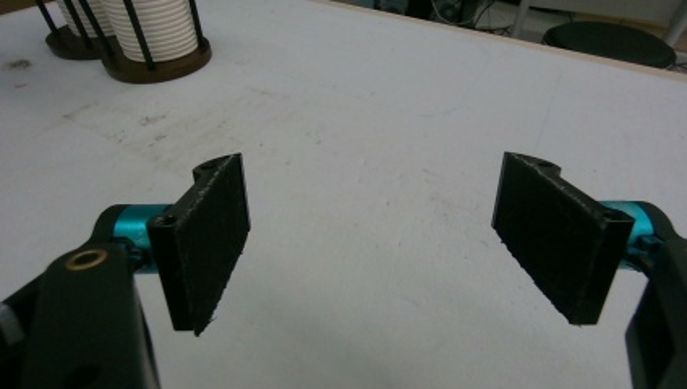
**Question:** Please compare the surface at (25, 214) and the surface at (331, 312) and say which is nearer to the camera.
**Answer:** surface at (331, 312)

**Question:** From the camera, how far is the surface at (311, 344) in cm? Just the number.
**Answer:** 16.5

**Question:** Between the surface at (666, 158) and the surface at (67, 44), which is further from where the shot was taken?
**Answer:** surface at (67, 44)

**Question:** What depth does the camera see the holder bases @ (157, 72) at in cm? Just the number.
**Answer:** 33.9

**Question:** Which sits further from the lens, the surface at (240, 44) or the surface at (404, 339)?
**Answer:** surface at (240, 44)

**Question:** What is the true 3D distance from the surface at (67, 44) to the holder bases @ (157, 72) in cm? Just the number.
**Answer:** 14.2

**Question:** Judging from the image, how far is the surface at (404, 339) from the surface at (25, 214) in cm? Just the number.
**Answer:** 24.5

